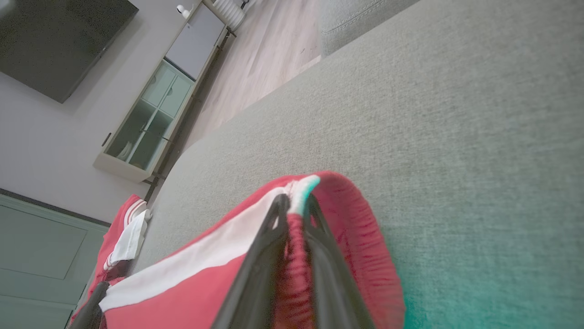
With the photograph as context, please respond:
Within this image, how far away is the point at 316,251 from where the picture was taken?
69 millimetres

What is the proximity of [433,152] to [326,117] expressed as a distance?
95mm

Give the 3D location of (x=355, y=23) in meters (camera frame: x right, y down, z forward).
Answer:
(0.098, -0.249, 0.345)

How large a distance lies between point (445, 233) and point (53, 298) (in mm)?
3246

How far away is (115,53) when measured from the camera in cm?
195.3

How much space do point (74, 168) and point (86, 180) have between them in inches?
4.65

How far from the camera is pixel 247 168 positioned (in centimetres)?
24.3

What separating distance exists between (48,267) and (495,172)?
318.0 cm

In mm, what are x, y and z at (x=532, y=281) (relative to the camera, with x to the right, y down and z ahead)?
(83, 34, 73)

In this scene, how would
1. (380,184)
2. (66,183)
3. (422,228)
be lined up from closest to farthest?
(422,228) → (380,184) → (66,183)

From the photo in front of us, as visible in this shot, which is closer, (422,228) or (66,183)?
(422,228)

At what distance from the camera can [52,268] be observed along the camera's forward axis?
2.017 metres

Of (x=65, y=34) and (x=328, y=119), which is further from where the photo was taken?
(x=65, y=34)

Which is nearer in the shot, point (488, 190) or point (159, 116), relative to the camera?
point (488, 190)

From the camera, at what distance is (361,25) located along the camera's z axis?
0.341 m

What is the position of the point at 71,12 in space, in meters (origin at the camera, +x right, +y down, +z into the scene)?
(-1.781, -1.374, 1.678)

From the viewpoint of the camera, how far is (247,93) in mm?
1486

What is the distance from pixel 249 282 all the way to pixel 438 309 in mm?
78

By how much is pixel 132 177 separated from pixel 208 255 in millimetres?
2108

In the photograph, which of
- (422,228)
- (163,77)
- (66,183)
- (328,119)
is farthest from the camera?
(163,77)

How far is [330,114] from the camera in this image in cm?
18.9

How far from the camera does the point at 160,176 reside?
6.325ft

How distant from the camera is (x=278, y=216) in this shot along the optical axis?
88mm
